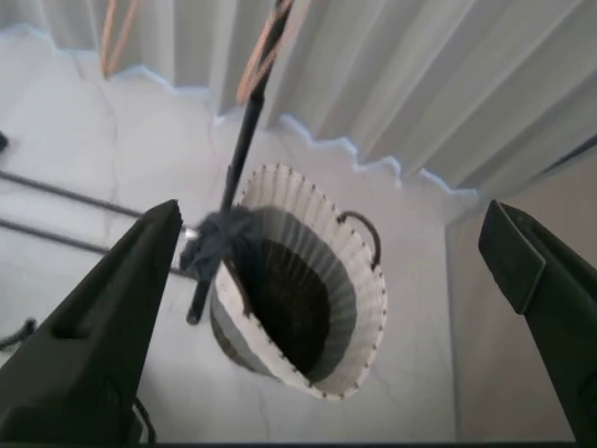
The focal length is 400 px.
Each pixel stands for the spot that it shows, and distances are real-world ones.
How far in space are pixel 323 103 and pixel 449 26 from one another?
1.591 feet

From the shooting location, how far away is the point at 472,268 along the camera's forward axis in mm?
1411

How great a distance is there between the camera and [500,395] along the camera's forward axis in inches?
45.16

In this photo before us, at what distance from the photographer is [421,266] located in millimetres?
1496

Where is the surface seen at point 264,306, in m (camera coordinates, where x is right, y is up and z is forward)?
(-0.105, -0.253, 1.230)

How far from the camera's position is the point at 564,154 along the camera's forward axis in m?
1.378

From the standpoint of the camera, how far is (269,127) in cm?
154.3

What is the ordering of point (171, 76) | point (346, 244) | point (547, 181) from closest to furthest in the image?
point (346, 244)
point (547, 181)
point (171, 76)

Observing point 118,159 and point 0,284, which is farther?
point 118,159

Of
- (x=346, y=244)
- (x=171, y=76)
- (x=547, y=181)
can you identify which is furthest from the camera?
(x=171, y=76)

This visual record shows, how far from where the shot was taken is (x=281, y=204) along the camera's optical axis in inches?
41.49

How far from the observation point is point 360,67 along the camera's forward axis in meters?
1.272

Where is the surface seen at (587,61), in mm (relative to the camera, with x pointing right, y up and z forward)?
(845, 474, 1150)

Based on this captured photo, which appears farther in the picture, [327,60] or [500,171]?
[500,171]

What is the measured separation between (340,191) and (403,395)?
2.452ft

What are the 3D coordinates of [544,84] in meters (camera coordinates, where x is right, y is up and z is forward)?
(0.766, 0.437, 1.234)

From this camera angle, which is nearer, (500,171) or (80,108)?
(80,108)

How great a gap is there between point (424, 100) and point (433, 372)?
35.91 inches

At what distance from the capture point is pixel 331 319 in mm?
1095

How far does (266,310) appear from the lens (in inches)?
48.30

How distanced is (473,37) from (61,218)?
131.2cm

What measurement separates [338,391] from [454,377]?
2.396 feet

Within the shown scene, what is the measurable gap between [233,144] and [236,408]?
891mm
